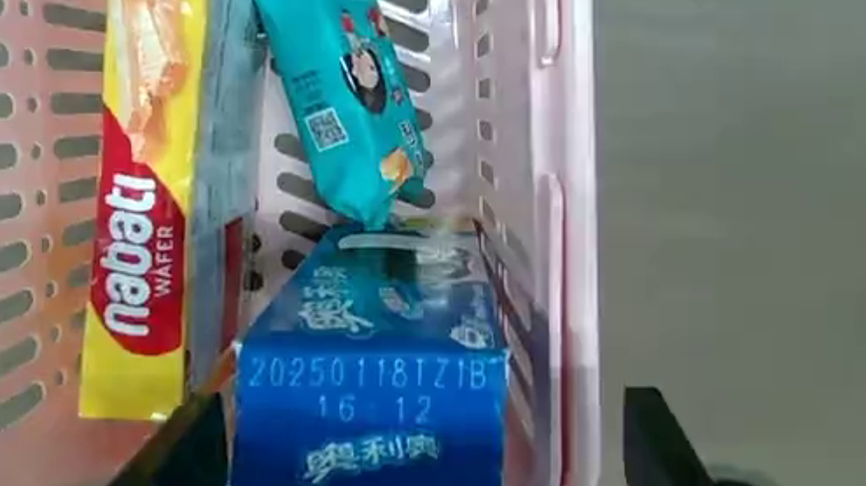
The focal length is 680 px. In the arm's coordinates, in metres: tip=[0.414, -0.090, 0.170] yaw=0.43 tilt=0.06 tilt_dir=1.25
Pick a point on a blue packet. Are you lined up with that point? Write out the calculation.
Blue packet: at (373, 376)
Spot straight below the gripper: (430, 394)
Gap right in the image: about -0.012 m
Gap up in the image: about 0.009 m
Image right, in the arm's axes = (cos(yaw), sin(yaw)) = (cos(0.43), sin(0.43)) = (0.909, 0.417)
Image up, in the arm's axes = (-sin(yaw), cos(yaw)) = (-0.417, 0.909)
Move = gap right * image right + gap up * image up = -0.012 * (0.909, 0.417) + 0.009 * (-0.417, 0.909) = (-0.015, 0.003) m
Target = tip + move = (0.414, -0.090) + (-0.015, 0.003) = (0.399, -0.087) m
Distance to move = sqrt((-0.015)^2 + 0.003^2) = 0.015 m
Lined up (within 0.02 m)? 0.015 < 0.02, so yes
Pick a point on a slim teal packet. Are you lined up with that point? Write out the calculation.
Slim teal packet: at (338, 70)
Spot straight below the gripper: (430, 394)
Gap right in the image: about -0.037 m
Gap up in the image: about 0.080 m
Image right, in the arm's axes = (cos(yaw), sin(yaw)) = (cos(0.43), sin(0.43)) = (0.909, 0.417)
Image up, in the arm's axes = (-sin(yaw), cos(yaw)) = (-0.417, 0.909)
Move = gap right * image right + gap up * image up = -0.037 * (0.909, 0.417) + 0.080 * (-0.417, 0.909) = (-0.067, 0.057) m
Target = tip + move = (0.414, -0.090) + (-0.067, 0.057) = (0.347, -0.033) m
Distance to move = sqrt((-0.067)^2 + 0.057^2) = 0.088 m
Lined up (within 0.02 m)? 0.088 >= 0.02, so no
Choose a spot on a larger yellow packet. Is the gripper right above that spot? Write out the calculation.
Larger yellow packet: at (182, 53)
Spot straight below the gripper: (430, 394)
Gap right in the image: about -0.080 m
Gap up in the image: about 0.084 m
Image right, in the arm's axes = (cos(yaw), sin(yaw)) = (cos(0.43), sin(0.43)) = (0.909, 0.417)
Image up, in the arm's axes = (-sin(yaw), cos(yaw)) = (-0.417, 0.909)
Move = gap right * image right + gap up * image up = -0.080 * (0.909, 0.417) + 0.084 * (-0.417, 0.909) = (-0.108, 0.043) m
Target = tip + move = (0.414, -0.090) + (-0.108, 0.043) = (0.306, -0.047) m
Distance to move = sqrt((-0.108)^2 + 0.043^2) = 0.116 m
Lined up (within 0.02 m)? 0.116 >= 0.02, so no
